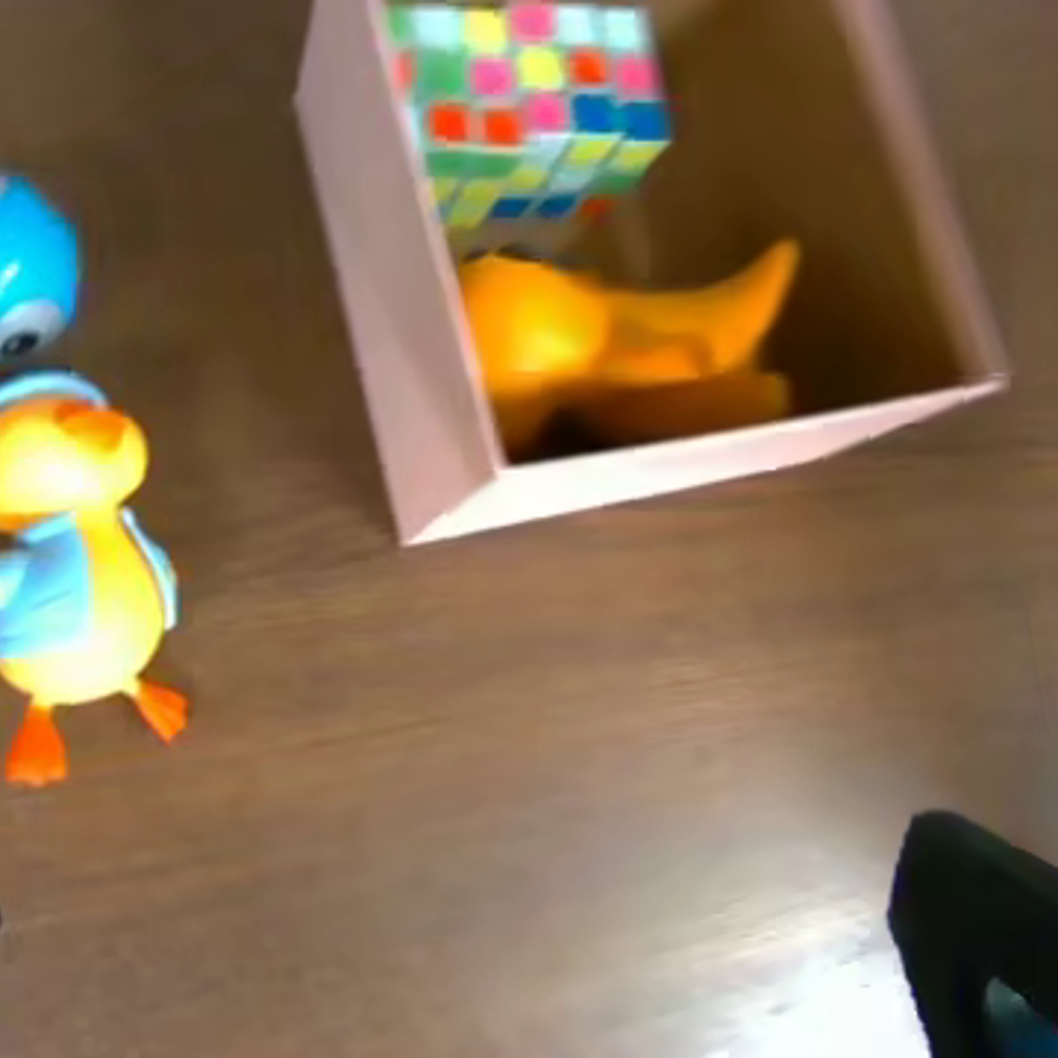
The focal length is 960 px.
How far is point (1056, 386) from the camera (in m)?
0.460
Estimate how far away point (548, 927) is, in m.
0.341
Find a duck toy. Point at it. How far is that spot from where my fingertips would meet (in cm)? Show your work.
Where the fingertips would meet: pixel (439, 868), depth ≈ 9.5 cm
Duck toy: pixel (72, 598), depth ≈ 27.0 cm
Forward = object depth - fingertip depth = 27.0 - 9.5 = 17.5 cm
Right of the fingertips ≈ -10.6 cm
Down from the fingertips ≈ -1.5 cm
Total distance = √(forward² + right² + down²) = √(17.5² + (-10.6)² + (-1.5)²) = 20.5 cm
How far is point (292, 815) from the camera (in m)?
0.324
